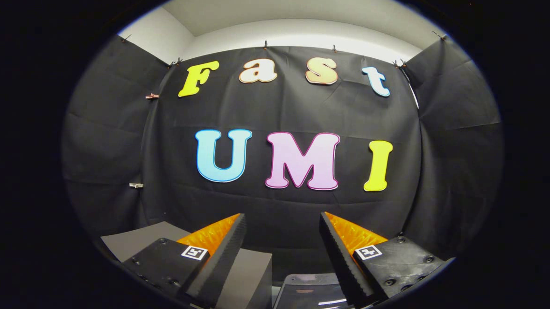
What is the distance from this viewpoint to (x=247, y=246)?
2.391 feet

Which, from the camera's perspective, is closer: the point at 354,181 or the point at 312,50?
the point at 354,181

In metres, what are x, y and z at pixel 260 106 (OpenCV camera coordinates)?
(-0.084, -0.305, 0.800)

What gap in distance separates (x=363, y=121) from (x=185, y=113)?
1.068m

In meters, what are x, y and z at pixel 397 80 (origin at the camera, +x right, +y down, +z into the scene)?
(0.885, -0.637, 0.719)

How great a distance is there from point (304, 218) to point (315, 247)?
23.9 centimetres

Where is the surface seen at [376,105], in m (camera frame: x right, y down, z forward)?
(0.602, -0.346, 0.725)

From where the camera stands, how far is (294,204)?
73.5 cm

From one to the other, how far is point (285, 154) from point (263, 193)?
9.93 inches

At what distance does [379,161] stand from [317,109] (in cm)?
47.8

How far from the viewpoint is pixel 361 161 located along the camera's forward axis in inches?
27.95

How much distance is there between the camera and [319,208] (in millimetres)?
715

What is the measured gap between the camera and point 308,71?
784 mm

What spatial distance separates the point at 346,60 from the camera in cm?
76.5

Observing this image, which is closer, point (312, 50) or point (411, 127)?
point (411, 127)

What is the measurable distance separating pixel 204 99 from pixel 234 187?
62.8cm

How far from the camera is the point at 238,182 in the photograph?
0.777 metres

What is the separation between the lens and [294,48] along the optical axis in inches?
31.71

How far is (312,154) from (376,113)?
489mm

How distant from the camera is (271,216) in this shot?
0.742m
